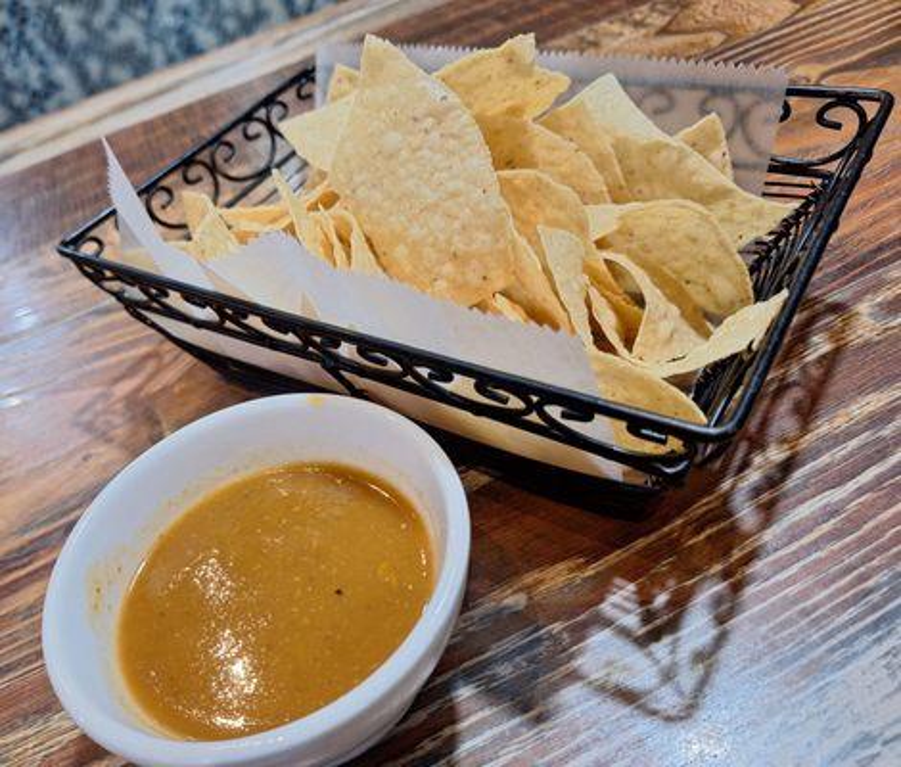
Along the viewing direction, how far away is the tortilla chip located at (x=422, y=181)? That's 0.382 metres.
how long the tortilla chip located at (x=422, y=181) in real life My estimate is 0.088 metres.
What is the depth value of the pile of tortilla chips located at (x=526, y=213)? The depth is 0.393 metres.
